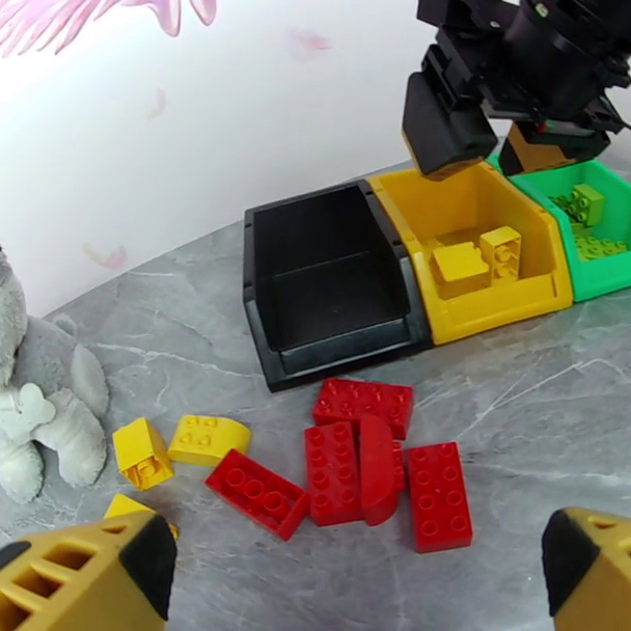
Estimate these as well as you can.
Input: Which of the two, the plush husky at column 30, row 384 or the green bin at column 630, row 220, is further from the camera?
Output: the green bin
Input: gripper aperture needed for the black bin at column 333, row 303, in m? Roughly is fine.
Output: around 0.12m
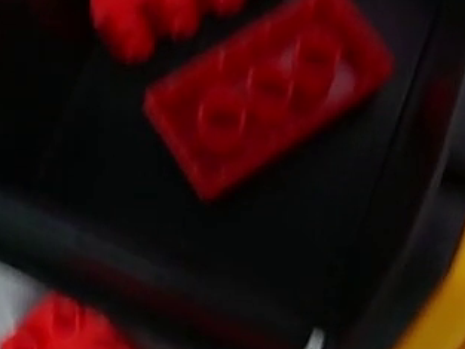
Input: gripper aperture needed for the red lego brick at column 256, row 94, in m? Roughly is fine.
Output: around 0.03m
